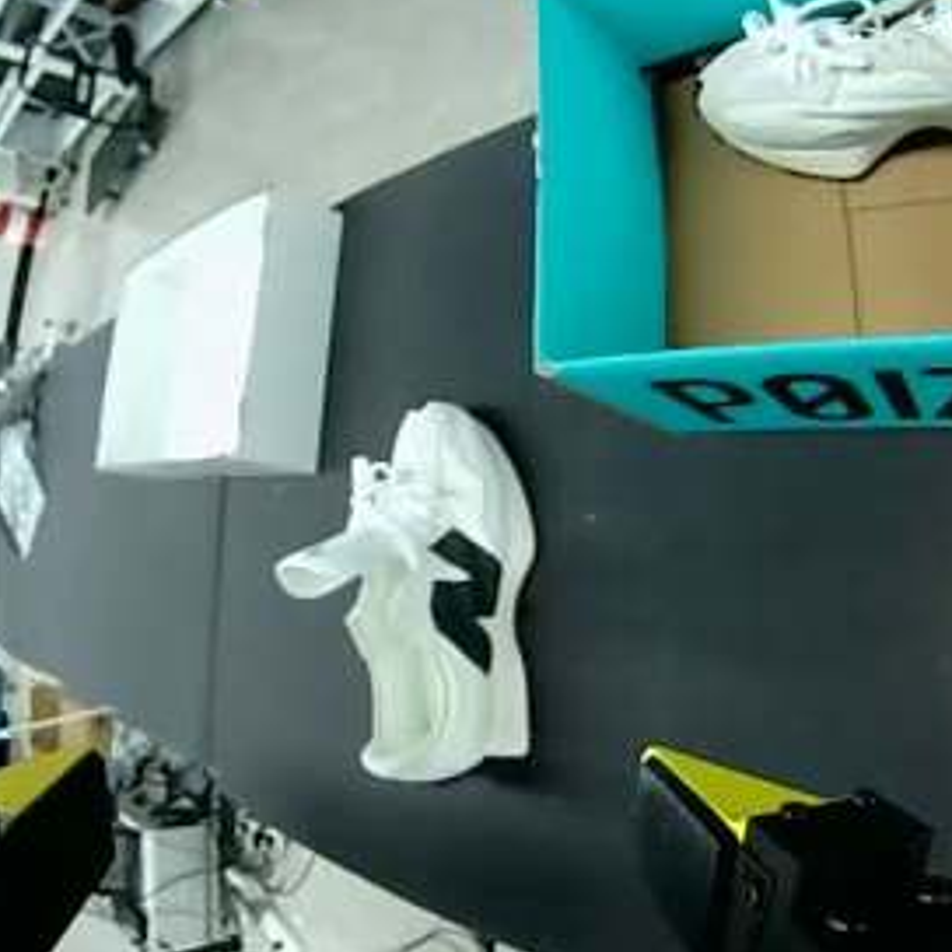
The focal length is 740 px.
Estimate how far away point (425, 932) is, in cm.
155.3
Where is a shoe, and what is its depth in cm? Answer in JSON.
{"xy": [425, 593], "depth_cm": 51.1}
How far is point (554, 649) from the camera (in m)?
0.532
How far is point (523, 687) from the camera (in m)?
0.535
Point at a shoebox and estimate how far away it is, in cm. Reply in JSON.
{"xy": [897, 393], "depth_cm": 29.4}
